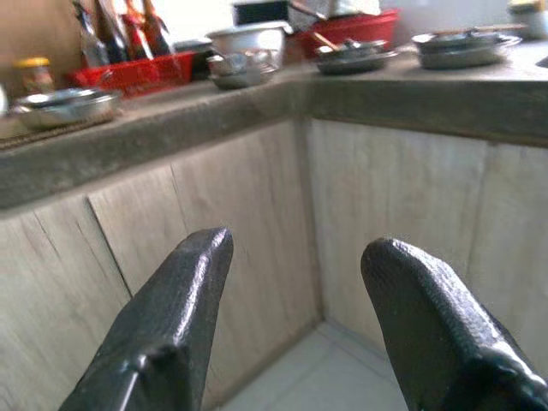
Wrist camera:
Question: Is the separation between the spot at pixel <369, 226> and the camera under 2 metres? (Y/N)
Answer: Y

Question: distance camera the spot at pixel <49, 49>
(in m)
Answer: 0.916 metres from the camera.

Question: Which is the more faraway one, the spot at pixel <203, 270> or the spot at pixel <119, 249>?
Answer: It would be the spot at pixel <119, 249>.

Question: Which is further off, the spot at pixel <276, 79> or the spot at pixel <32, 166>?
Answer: The spot at pixel <276, 79> is the more distant one.

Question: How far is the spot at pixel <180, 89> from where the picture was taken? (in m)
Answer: 0.887 metres from the camera.

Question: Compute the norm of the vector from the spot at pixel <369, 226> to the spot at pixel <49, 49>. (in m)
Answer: Best guess: 0.938 metres.

